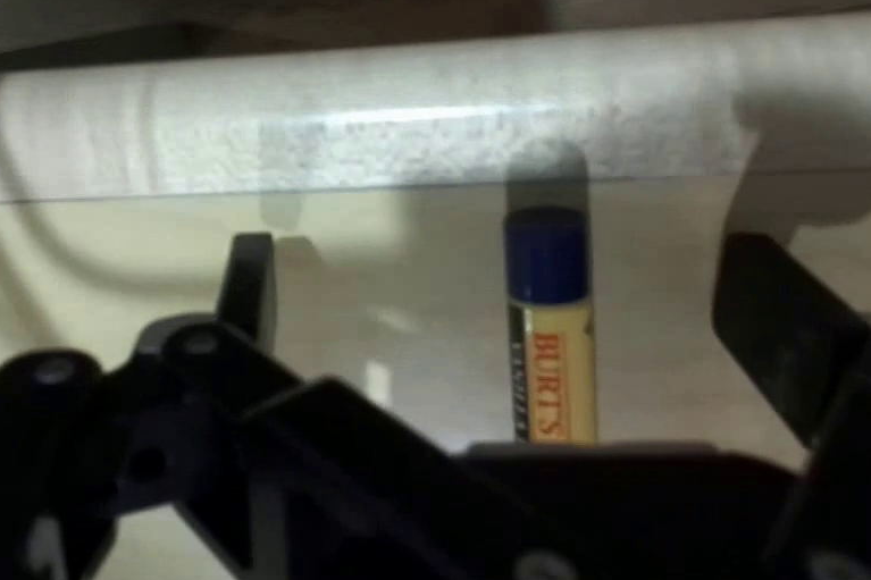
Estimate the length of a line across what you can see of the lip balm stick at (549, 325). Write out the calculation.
Actual size ≈ 1.6 cm
Edge pixels: (509, 327), (593, 323)
Apparent size = sqrt((593 - 509)^2 + (327 - 323)^2) = 84 px
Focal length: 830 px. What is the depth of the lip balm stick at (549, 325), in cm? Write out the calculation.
Depth = focal length * actual size / apparent size = 830 * 1.6 / 84 = 15.8 cm
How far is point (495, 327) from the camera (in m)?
0.175
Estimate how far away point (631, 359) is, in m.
0.172
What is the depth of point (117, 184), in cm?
18.0
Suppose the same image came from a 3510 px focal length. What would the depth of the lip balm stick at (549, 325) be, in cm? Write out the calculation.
Depth = focal length * actual size / apparent size = 3510 * 1.6 / 84 = 66.9 cm
